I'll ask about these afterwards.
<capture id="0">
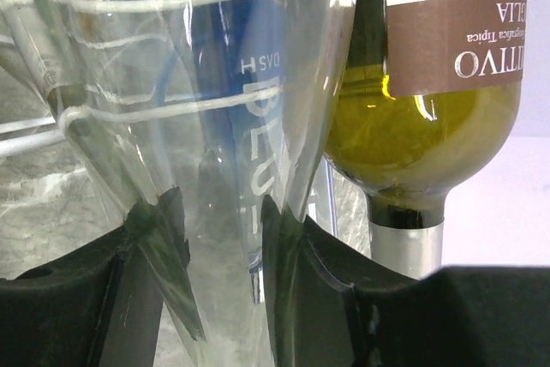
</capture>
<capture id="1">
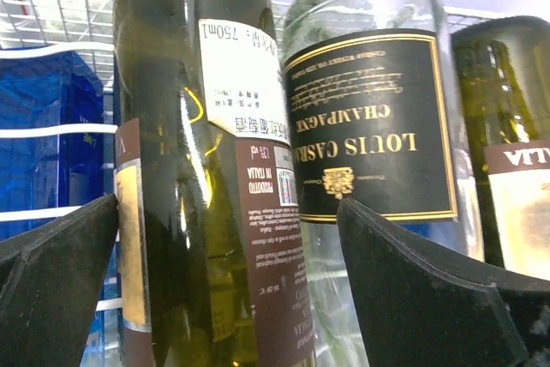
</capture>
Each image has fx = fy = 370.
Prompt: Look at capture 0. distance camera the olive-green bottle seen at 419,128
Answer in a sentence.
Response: It's about 0.119 m away.

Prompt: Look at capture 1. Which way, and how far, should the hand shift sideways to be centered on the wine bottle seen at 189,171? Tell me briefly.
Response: Something like 0.011 m left.

